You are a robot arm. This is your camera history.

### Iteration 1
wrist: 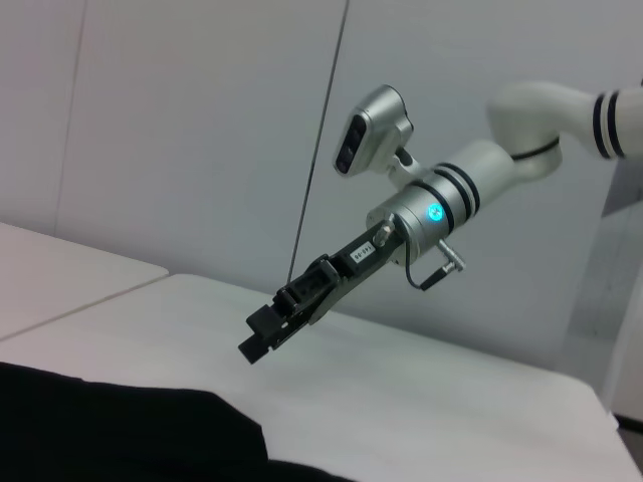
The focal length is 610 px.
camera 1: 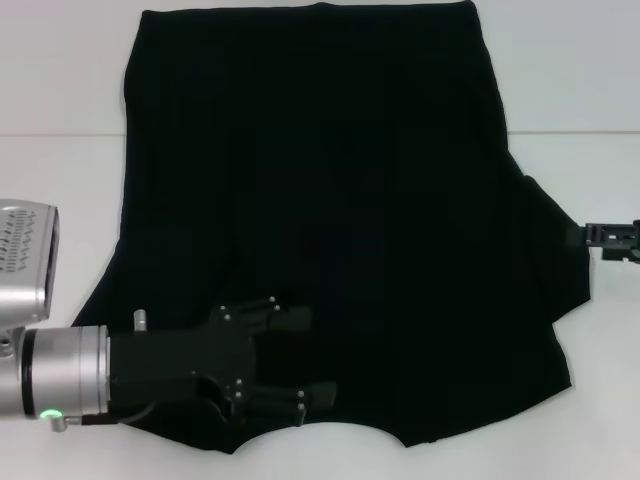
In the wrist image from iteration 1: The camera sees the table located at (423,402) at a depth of 0.61 metres.
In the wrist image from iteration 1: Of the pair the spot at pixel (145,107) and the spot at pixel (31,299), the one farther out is the spot at pixel (145,107).

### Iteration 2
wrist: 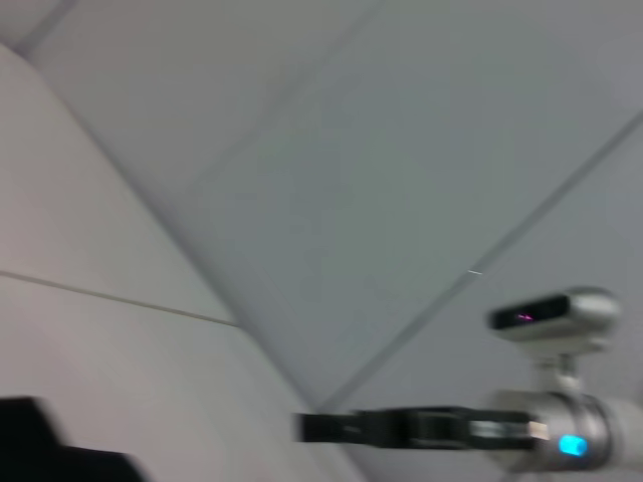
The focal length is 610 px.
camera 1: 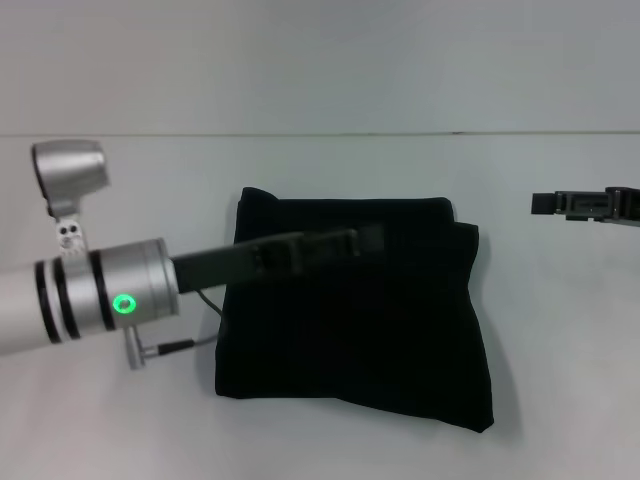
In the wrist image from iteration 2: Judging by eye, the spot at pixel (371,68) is 0.89 metres from the camera.
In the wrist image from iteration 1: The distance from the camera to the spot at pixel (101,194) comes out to 0.92 metres.
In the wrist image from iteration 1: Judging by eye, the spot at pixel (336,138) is 0.84 metres from the camera.
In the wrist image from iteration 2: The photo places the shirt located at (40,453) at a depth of 0.33 metres.
